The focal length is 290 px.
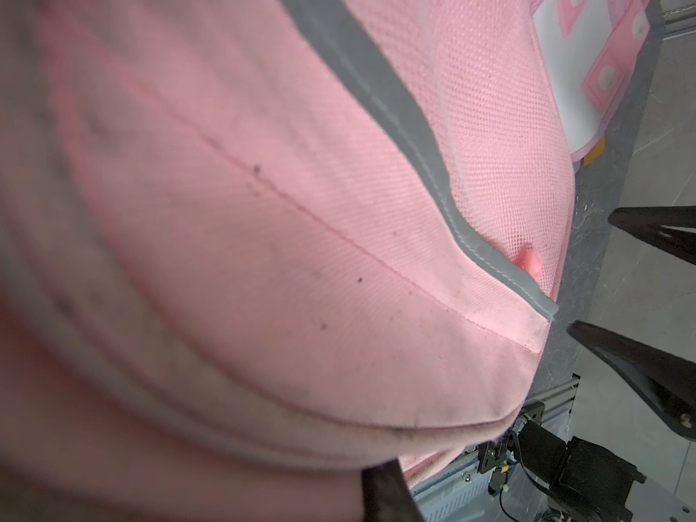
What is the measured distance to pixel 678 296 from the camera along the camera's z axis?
56.9cm

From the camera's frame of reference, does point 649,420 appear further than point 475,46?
Yes

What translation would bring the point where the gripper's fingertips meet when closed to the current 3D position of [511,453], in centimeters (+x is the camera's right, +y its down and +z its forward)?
(25.4, 23.1, 36.6)

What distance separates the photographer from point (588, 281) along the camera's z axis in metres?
0.59

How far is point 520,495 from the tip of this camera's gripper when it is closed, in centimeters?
66.1

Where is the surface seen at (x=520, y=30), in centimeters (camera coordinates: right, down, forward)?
(6.1, -7.6, 9.9)

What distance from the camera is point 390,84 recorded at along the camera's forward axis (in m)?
0.06

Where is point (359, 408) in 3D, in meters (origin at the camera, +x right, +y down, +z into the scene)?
(0.003, 0.037, 0.081)

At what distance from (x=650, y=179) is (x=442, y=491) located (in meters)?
0.73

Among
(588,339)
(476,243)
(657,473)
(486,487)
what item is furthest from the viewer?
(657,473)

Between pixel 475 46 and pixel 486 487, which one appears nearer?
pixel 475 46

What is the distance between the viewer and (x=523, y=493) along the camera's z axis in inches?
22.17

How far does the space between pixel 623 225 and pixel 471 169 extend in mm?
150

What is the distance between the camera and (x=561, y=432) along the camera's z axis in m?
0.66

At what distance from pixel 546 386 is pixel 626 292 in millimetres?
285

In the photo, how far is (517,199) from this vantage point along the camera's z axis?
0.416 feet

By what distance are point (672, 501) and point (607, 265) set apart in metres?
0.46

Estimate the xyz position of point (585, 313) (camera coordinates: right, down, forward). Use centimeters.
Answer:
(50.0, 10.2, 61.2)

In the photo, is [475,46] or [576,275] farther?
[576,275]

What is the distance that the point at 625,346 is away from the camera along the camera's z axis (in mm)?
149

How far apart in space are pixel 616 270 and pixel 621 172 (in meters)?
0.20

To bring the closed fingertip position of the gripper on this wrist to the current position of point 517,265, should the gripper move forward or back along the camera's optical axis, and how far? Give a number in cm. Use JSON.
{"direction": "forward", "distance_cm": 3.8}

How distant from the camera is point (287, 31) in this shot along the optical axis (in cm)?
4.6

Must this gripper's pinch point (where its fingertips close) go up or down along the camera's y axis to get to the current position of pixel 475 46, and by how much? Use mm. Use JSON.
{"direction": "up", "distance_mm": 106}

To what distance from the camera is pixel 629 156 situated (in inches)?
23.15

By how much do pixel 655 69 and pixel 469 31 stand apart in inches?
35.54

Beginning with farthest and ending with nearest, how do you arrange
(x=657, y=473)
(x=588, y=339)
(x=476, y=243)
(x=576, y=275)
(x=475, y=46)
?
(x=657, y=473), (x=576, y=275), (x=588, y=339), (x=476, y=243), (x=475, y=46)
